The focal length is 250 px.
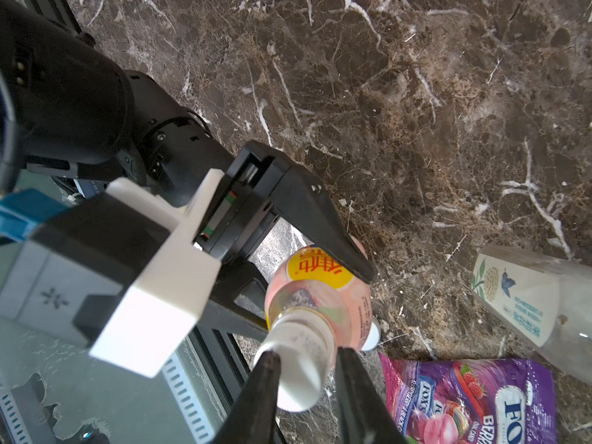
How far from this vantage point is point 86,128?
127 millimetres

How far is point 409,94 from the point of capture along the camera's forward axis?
273 millimetres

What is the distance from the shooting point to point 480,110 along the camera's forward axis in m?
0.254

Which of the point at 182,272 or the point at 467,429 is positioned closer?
the point at 182,272

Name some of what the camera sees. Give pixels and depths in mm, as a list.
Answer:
- table (454,97): 260 mm
- white cap (301,372): 96 mm
- pink bottle (316,308): 126 mm

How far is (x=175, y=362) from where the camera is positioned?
37.8 cm

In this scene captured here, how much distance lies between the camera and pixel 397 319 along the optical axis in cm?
28.8

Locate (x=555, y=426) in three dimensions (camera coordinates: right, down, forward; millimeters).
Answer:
(255, 187, 230)

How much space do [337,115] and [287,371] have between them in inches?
10.61

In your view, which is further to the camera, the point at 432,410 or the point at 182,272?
the point at 432,410

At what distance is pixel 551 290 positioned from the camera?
0.148 meters

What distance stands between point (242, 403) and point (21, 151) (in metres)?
0.131

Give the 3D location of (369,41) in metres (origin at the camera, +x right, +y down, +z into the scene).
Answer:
(0.085, -0.195, 0.282)

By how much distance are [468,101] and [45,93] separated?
0.333m

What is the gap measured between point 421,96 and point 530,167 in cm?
13.0

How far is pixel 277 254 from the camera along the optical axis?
1.072ft

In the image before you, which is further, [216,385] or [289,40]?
[216,385]

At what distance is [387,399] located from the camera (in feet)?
0.919
